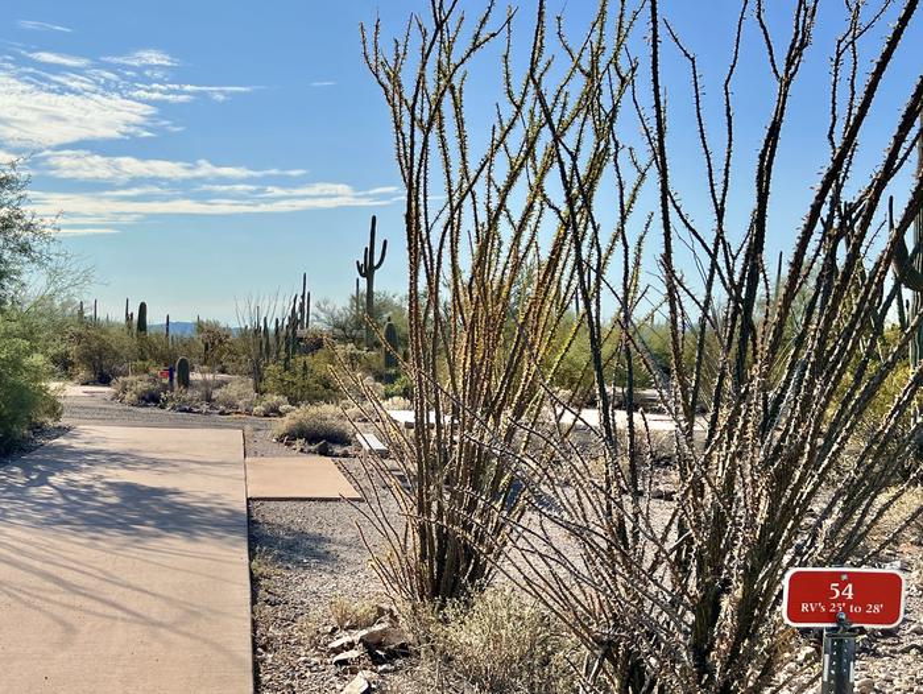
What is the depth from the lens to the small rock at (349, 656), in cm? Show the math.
Opposite edges: (331, 661), (363, 654)
Physical span across the view ≈ 16.1 cm
Span in the image = √((363 - 331)² + (661 - 654)²) = 33 px
Focal length ≈ 1100 px
Depth = focal length × physical span / span in the image = 1100 × 16.1 / 33 = 536.7 cm
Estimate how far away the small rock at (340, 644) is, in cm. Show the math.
Opposite edges: (328, 650), (354, 637)
Physical span across the view ≈ 14.7 cm
Span in the image = √((354 - 328)² + (650 - 637)²) = 29 px
Depth = focal length × physical span / span in the image = 1100 × 14.7 / 29 = 557.6 cm
